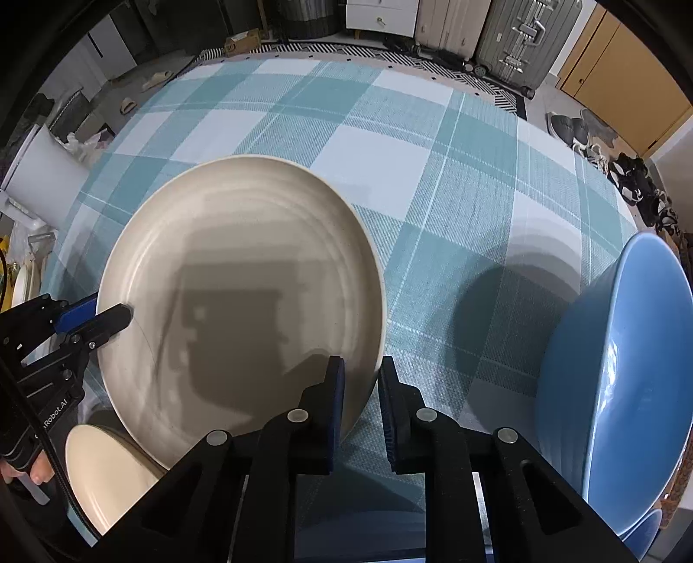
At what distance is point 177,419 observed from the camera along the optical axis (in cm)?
13.1

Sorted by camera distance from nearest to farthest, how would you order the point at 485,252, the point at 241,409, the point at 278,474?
1. the point at 278,474
2. the point at 241,409
3. the point at 485,252

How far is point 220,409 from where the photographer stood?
13.7cm

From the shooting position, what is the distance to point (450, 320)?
16.0 cm

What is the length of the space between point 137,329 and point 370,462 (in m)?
0.190

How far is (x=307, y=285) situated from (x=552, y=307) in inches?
6.97

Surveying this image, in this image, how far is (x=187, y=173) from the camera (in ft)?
0.471

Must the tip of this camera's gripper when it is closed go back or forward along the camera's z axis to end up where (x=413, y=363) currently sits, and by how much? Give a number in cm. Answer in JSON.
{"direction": "forward", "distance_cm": 2.7}

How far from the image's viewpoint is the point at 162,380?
0.459 ft

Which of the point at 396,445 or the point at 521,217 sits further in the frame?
the point at 521,217

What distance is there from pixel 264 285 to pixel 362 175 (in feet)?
0.348

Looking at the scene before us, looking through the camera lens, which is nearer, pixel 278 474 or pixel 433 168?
pixel 278 474

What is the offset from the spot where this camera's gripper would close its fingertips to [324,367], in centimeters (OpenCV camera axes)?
(-2.0, 0.3, 1.4)

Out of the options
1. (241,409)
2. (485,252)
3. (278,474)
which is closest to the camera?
(278,474)

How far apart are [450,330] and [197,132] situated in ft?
0.985

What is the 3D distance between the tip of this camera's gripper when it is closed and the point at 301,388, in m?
0.038

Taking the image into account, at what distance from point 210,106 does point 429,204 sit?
26.8 centimetres

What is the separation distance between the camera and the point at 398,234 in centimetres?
17.1

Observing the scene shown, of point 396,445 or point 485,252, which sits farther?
point 485,252

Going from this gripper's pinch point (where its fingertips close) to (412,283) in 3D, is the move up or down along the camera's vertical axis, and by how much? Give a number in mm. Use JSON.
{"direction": "up", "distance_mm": 45}

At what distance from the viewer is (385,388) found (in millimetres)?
95

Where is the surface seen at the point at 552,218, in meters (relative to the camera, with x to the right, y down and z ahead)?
(0.168, -0.068, 0.175)

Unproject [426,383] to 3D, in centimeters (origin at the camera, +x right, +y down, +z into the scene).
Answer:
(4.3, 5.3, 15.3)

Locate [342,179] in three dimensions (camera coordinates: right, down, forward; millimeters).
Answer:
(-11, -87, 181)

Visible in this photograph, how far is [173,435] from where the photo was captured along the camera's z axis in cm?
12.4

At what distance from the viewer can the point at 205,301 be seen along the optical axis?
0.156 meters

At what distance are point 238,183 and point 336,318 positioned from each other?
0.115 metres
